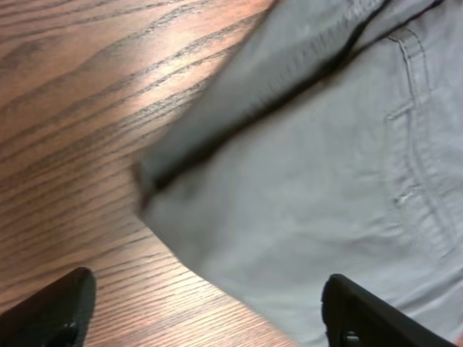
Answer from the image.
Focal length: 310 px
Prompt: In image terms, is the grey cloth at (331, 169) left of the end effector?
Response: no

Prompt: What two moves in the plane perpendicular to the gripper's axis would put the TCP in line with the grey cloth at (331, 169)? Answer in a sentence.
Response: Move 85 mm to the right and 22 mm down.

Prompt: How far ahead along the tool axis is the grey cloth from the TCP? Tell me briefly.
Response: Roughly 131 mm ahead of the tips.

